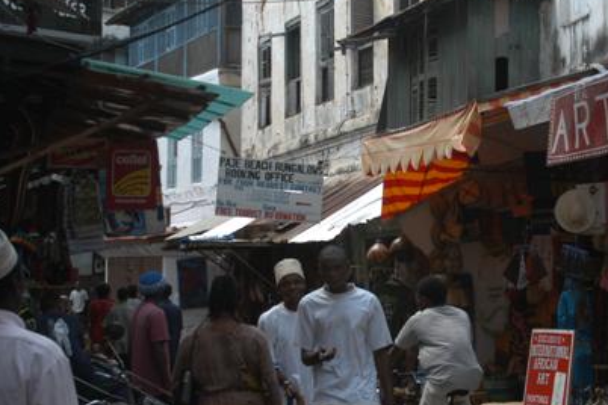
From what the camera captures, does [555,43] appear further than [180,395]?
Yes

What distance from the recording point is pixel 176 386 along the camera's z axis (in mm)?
7463

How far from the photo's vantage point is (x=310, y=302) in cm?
825

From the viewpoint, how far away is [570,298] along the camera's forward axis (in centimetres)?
1288

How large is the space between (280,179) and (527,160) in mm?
4739

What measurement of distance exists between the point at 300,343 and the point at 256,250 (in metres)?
16.7

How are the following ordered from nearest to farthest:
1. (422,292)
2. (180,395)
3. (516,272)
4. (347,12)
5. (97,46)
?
1. (180,395)
2. (422,292)
3. (97,46)
4. (516,272)
5. (347,12)

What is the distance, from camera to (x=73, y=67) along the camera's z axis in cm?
1266

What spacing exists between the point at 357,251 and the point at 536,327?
6.94 meters

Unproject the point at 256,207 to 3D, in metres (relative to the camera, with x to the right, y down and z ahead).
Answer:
(-0.67, 0.07, 18.46)

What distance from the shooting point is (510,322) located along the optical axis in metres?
15.9

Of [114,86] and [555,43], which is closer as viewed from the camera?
[114,86]

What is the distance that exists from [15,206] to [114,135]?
192 centimetres

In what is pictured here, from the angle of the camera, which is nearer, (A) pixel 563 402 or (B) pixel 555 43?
(A) pixel 563 402

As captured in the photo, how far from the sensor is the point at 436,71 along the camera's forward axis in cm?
1948

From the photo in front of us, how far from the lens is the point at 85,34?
12.0 m

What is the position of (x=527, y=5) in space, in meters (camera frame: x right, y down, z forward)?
(3.05, -2.70, 17.84)

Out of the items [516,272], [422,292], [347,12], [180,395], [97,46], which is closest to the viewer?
[180,395]

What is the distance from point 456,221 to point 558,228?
1665 mm

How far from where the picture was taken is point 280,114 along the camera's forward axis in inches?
1126

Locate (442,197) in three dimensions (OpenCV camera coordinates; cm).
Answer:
(166, -6, 1567)

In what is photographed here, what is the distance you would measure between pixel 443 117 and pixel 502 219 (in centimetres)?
255

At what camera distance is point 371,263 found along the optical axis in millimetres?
17333
